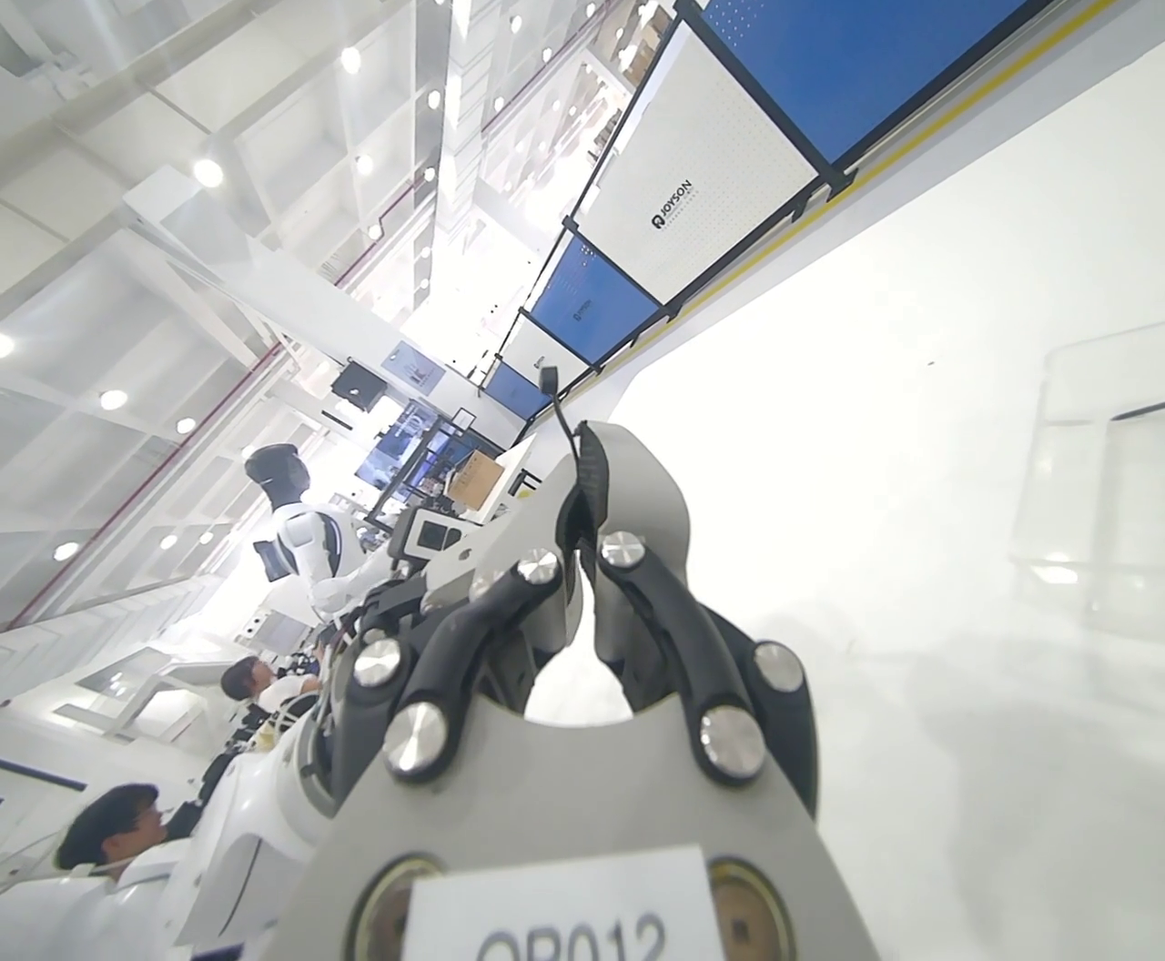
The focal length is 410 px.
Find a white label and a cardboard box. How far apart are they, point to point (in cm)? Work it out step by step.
White label: pixel (644, 905), depth ≈ 4.4 cm
Cardboard box: pixel (479, 475), depth ≈ 176.6 cm
Offset across the image ≈ 47.9 cm
Depth offset = 176.6 - 4.4 = 172.2 cm
Straight-line distance = √(offset across the image² + depth offset²) = √(47.9² + 172.2²) = 178.7 cm
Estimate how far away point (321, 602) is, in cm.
134.1
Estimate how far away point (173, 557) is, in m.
4.92
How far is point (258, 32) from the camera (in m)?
3.26
